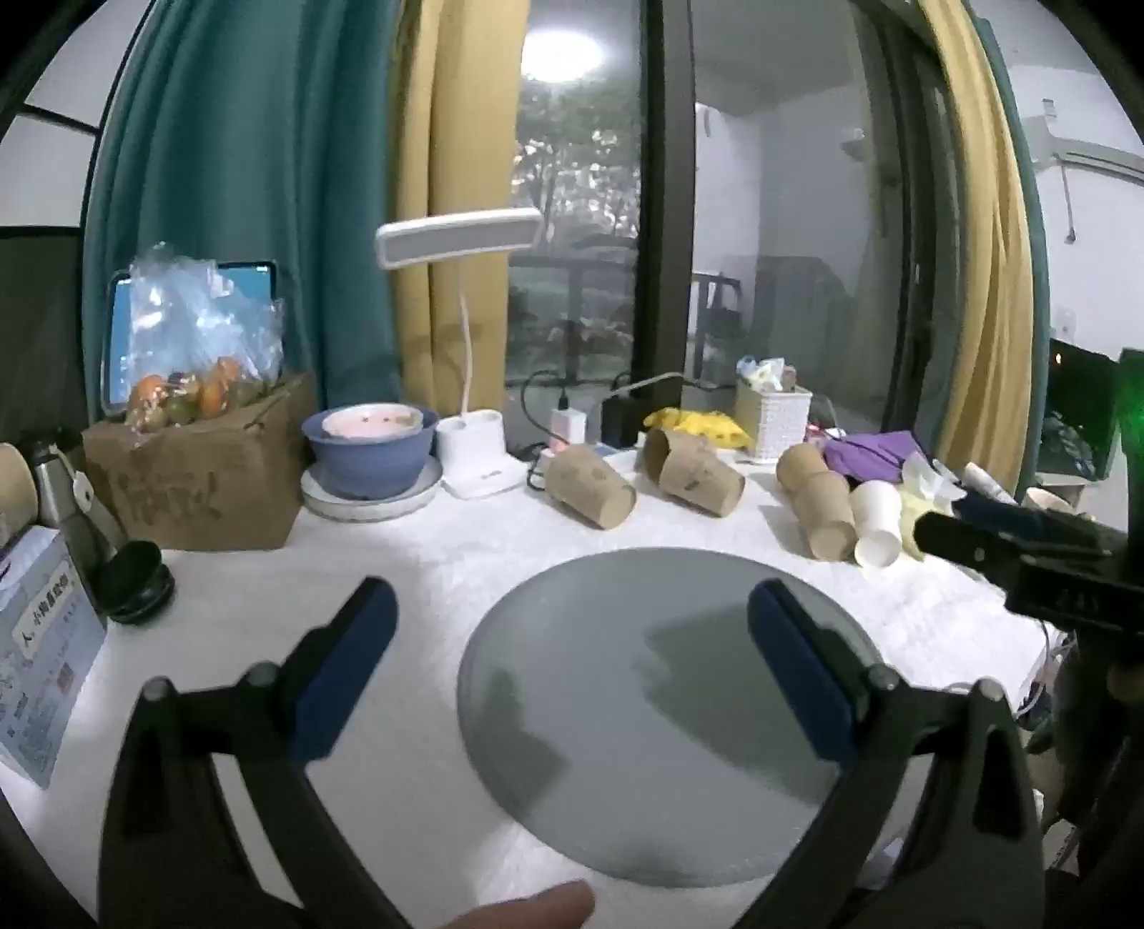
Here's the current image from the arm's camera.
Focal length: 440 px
Operator: Suppose the image is mirrored so that its top and bottom trade places. Is the blue bowl at x=359, y=469 then on the left or right side?
Robot: left
Operator: In photo terms, if a rope tied to the blue bowl at x=359, y=469 is pulled rightwards, does the blue bowl at x=359, y=469 move toward the centre or away from the centre?
Robot: toward the centre
Operator: Moving a pointer rightward across the image, is the plain tan paper cup at x=685, y=469 reached after the white cup at x=876, y=501?
Robot: no
Operator: Packing a shelf left to right in the order shown in the photo, does the white cup at x=876, y=501 go in after or before the plain tan paper cup at x=685, y=469?
Robot: after
